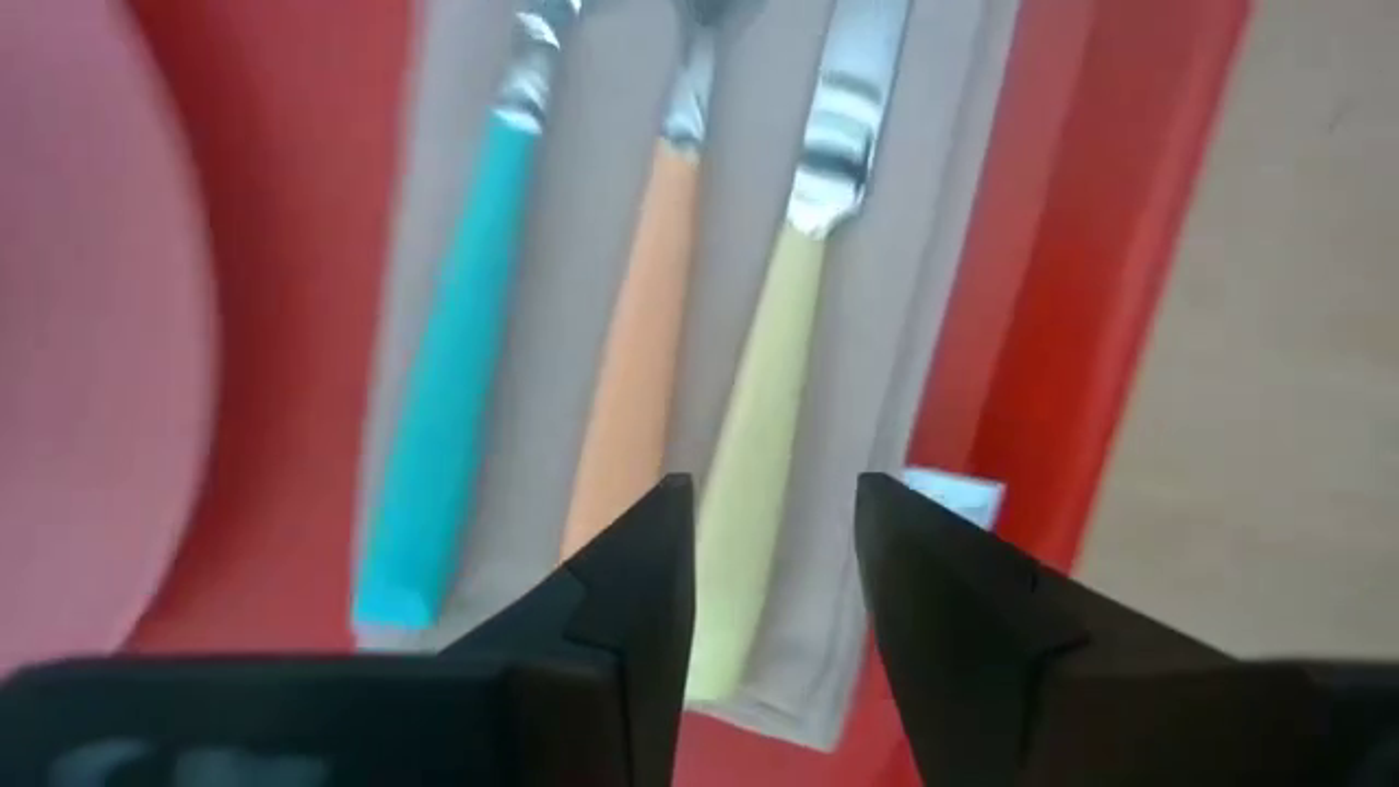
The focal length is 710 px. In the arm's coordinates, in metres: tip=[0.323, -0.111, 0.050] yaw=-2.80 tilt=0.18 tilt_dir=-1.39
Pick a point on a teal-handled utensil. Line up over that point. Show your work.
Teal-handled utensil: at (425, 503)
Going straight down, the gripper lands at: (736, 437)
Offset right in the image: about -0.066 m
Offset up in the image: about -0.010 m
Image right, in the arm's axes = (cos(yaw), sin(yaw)) = (cos(-2.80), sin(-2.80)) = (-0.942, -0.335)
Image up, in the arm's axes = (-sin(yaw), cos(yaw)) = (0.335, -0.942)
Move = offset right * image right + offset up * image up = -0.066 * (-0.942, -0.335) + (-0.010) * (0.335, -0.942) = (0.059, 0.032) m
Goal = tip + move = (0.323, -0.111) + (0.059, 0.032) = (0.382, -0.079) m
Length of the move = sqrt(0.059^2 + 0.032^2) = 0.067 m
Already lined up (within 0.02 m)? 0.067 >= 0.02, so no
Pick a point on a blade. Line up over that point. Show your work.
Blade: at (862, 40)
Going straight down, the gripper lands at: (736, 437)
Offset right in the image: about 0.025 m
Offset up in the image: about 0.085 m
Image right, in the arm's axes = (cos(yaw), sin(yaw)) = (cos(-2.80), sin(-2.80)) = (-0.942, -0.335)
Image up, in the arm's axes = (-sin(yaw), cos(yaw)) = (0.335, -0.942)
Move = offset right * image right + offset up * image up = 0.025 * (-0.942, -0.335) + 0.085 * (0.335, -0.942) = (0.005, -0.088) m
Goal = tip + move = (0.323, -0.111) + (0.005, -0.088) = (0.328, -0.199) m
Length of the move = sqrt(0.005^2 + (-0.088)^2) = 0.088 m
Already lined up (within 0.02 m)? 0.088 >= 0.02, so no
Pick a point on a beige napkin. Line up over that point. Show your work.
Beige napkin: at (897, 250)
Going straight down, the gripper lands at: (736, 437)
Offset right in the image: about 0.034 m
Offset up in the image: about 0.042 m
Image right, in the arm's axes = (cos(yaw), sin(yaw)) = (cos(-2.80), sin(-2.80)) = (-0.942, -0.335)
Image up, in the arm's axes = (-sin(yaw), cos(yaw)) = (0.335, -0.942)
Move = offset right * image right + offset up * image up = 0.034 * (-0.942, -0.335) + 0.042 * (0.335, -0.942) = (-0.018, -0.051) m
Goal = tip + move = (0.323, -0.111) + (-0.018, -0.051) = (0.305, -0.162) m
Length of the move = sqrt((-0.018)^2 + (-0.051)^2) = 0.054 m
Already lined up (within 0.02 m)? 0.054 >= 0.02, so no
